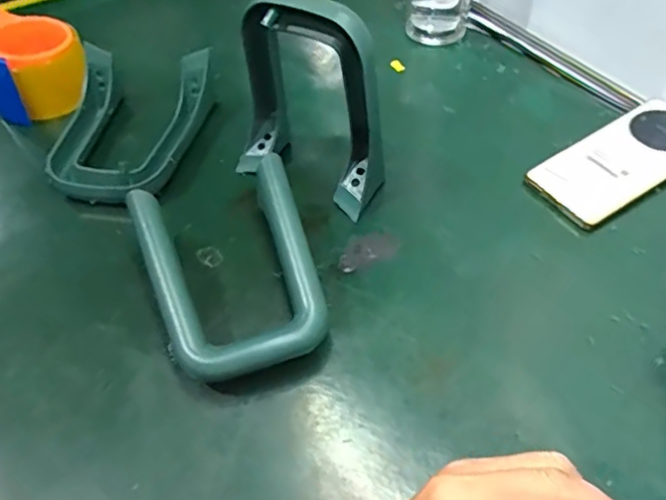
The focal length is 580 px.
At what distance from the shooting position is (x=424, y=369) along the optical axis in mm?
397

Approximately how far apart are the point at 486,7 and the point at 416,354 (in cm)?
46.7

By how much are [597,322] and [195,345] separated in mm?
284

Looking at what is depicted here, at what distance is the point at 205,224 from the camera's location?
0.503m

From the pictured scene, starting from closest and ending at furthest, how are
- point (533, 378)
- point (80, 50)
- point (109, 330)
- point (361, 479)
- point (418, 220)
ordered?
point (361, 479), point (533, 378), point (109, 330), point (418, 220), point (80, 50)

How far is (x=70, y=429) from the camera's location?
1.216ft

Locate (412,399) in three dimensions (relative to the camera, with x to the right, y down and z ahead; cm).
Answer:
(5.3, 10.0, 38.5)

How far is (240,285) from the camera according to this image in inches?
17.46

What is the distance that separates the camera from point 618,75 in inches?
26.72

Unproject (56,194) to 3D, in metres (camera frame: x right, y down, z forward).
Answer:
(-0.247, -0.050, 0.515)

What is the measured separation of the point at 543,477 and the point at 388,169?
325mm

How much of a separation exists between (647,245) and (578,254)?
5.6 centimetres

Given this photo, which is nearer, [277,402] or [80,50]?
[277,402]

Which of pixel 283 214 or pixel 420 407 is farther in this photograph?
pixel 283 214

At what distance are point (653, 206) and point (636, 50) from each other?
0.284m

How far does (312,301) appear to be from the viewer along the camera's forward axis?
0.397 m

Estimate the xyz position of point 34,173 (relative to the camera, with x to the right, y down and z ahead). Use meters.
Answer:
(-0.272, -0.070, 0.527)

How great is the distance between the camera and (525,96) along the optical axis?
0.570m

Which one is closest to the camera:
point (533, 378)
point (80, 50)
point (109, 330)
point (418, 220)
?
point (533, 378)

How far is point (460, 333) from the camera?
411mm

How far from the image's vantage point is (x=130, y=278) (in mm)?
447

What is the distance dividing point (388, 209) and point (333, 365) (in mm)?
154
